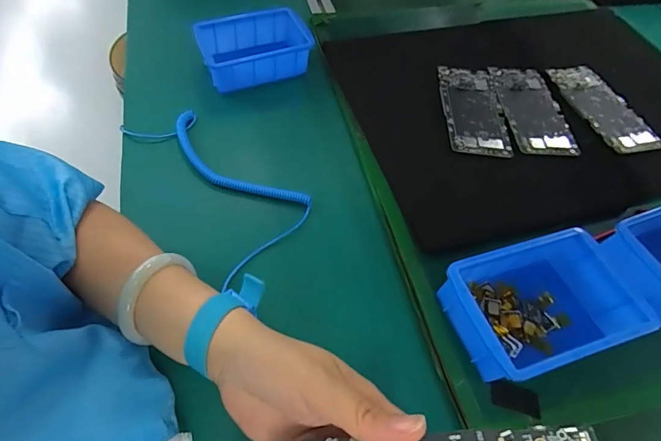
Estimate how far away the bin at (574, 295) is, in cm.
34.4
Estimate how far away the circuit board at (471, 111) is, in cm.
49.3
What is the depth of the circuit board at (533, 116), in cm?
49.6
